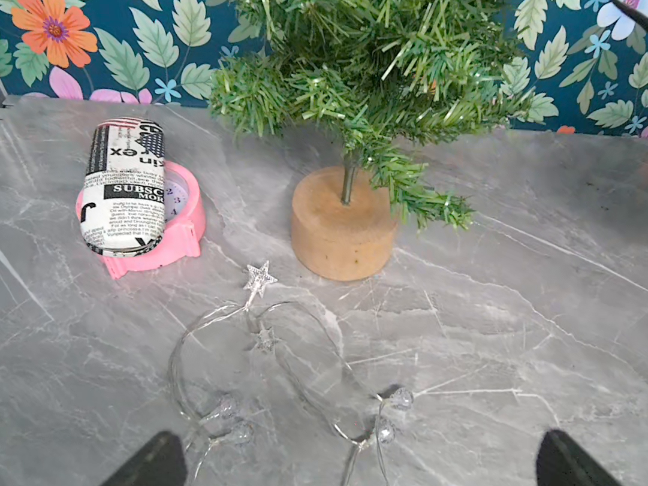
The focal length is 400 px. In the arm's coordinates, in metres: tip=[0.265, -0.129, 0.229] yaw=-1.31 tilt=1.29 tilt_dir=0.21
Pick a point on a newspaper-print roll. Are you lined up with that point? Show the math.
Newspaper-print roll: at (121, 211)
Going straight down, the gripper lands: below the image
Gap right in the image ~ -0.174 m
Gap up in the image ~ 0.205 m
Image right, in the arm's axes = (cos(yaw), sin(yaw)) = (cos(-1.31), sin(-1.31)) = (0.258, -0.966)
Image up, in the arm's axes = (-sin(yaw), cos(yaw)) = (0.966, 0.258)
Move = gap right * image right + gap up * image up = -0.174 * (0.258, -0.966) + 0.205 * (0.966, 0.258) = (0.153, 0.221) m
Target = tip + move = (0.265, -0.129) + (0.153, 0.221) = (0.418, 0.092) m
Length of the move = sqrt(0.153**2 + 0.221**2) = 0.269 m
Lined up (within 0.02 m)? 0.269 >= 0.02, so no
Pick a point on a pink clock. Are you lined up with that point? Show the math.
Pink clock: at (185, 216)
Going straight down, the gripper lands: below the image
Gap right in the image ~ -0.139 m
Gap up in the image ~ 0.238 m
Image right, in the arm's axes = (cos(yaw), sin(yaw)) = (cos(-1.31), sin(-1.31)) = (0.258, -0.966)
Image up, in the arm's axes = (-sin(yaw), cos(yaw)) = (0.966, 0.258)
Move = gap right * image right + gap up * image up = -0.139 * (0.258, -0.966) + 0.238 * (0.966, 0.258) = (0.194, 0.196) m
Target = tip + move = (0.265, -0.129) + (0.194, 0.196) = (0.459, 0.067) m
Length of the move = sqrt(0.194**2 + 0.196**2) = 0.276 m
Lined up (within 0.02 m)? 0.276 >= 0.02, so no
